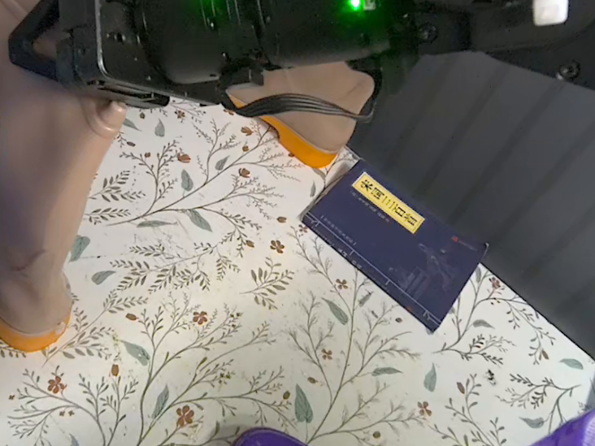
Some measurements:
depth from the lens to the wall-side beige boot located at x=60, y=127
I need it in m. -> 0.292 metres
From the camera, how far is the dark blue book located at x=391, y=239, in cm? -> 63.5 centimetres
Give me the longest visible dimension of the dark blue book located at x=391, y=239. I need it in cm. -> 18.4 centimetres
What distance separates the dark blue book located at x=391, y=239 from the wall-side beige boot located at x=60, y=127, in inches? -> 17.4 inches
